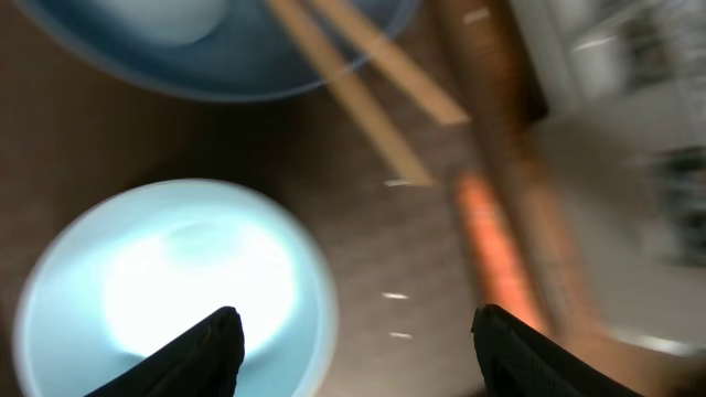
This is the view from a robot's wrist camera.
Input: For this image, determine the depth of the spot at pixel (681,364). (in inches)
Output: Estimated at 10.5 in.
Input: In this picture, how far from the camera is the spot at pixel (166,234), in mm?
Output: The spot at pixel (166,234) sits about 188 mm away.
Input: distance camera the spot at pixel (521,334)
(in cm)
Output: Roughly 7.4 cm.
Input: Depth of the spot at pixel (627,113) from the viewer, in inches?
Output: The depth is 7.3 in.
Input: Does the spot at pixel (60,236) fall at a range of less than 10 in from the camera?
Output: yep
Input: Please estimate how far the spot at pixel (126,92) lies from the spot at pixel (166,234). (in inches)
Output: Close to 3.1 in.
